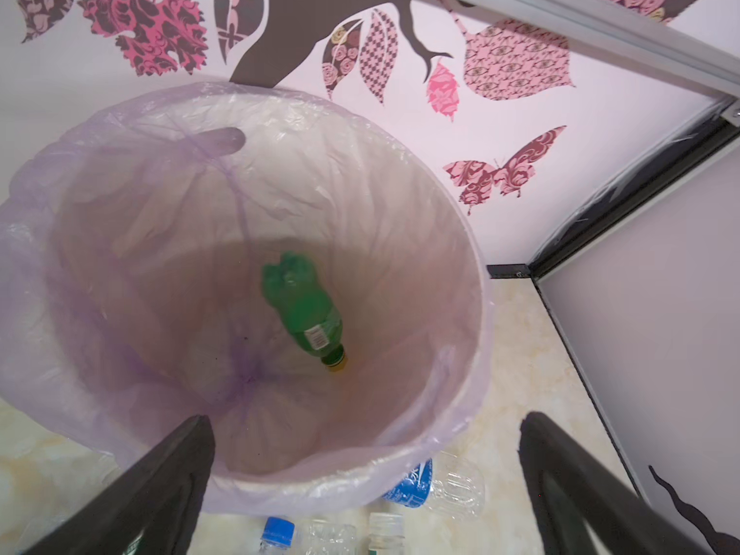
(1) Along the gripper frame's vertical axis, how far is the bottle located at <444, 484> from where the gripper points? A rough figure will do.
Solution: Shift 37 centimetres down.
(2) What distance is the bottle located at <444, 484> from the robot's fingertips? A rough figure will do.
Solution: 43 centimetres from the fingertips.
